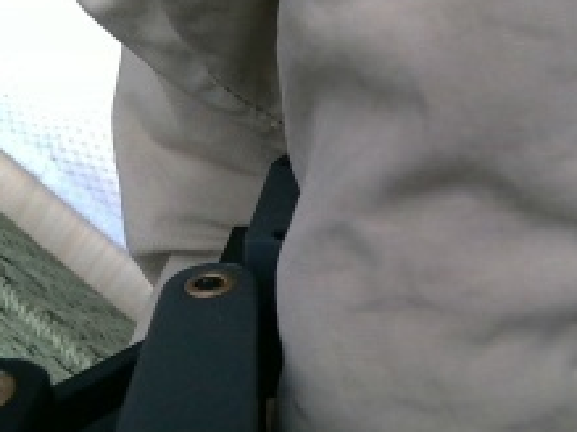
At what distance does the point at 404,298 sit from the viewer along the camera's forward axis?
0.062m

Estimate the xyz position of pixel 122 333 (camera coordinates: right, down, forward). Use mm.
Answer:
(-70, 50, 260)

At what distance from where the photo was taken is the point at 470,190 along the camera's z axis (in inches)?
2.33

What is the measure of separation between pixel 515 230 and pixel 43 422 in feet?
0.182

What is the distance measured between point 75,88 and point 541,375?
34.3 cm

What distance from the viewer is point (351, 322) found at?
0.212 feet

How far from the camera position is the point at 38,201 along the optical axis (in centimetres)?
33.7

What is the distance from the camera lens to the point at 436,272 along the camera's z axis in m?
0.061

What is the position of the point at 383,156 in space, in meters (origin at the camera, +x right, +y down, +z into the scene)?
(0.010, -0.006, 0.061)

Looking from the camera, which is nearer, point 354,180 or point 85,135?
point 354,180

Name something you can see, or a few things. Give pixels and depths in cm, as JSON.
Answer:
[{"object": "cloth", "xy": [467, 277], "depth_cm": 6.0}]

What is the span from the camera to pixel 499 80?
0.182ft

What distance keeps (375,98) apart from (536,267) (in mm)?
25

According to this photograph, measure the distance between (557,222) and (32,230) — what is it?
321 millimetres

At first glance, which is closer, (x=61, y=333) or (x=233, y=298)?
(x=233, y=298)

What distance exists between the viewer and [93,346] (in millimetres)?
206

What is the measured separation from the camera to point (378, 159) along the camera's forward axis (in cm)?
6.1

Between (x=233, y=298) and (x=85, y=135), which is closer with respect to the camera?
(x=233, y=298)
